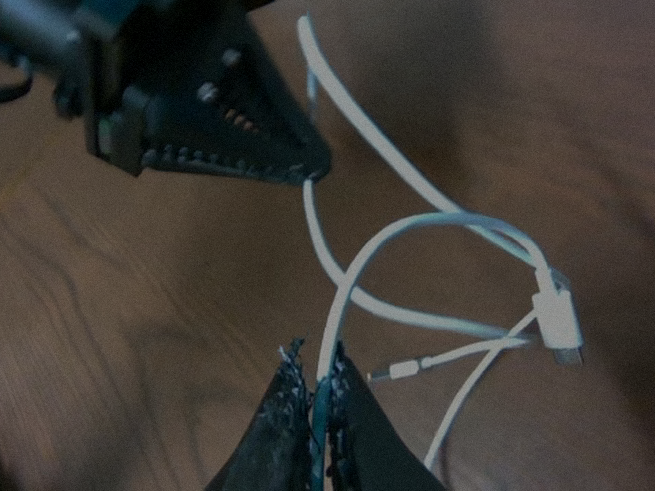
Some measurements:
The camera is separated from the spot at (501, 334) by 22.2 cm.
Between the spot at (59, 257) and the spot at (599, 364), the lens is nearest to the spot at (599, 364).
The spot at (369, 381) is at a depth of 25.0 cm.
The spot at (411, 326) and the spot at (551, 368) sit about 7.2 cm from each other.
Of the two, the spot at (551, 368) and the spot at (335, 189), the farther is the spot at (335, 189).
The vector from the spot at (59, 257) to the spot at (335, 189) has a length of 35.7 cm.
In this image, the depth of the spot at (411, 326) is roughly 25.4 cm.
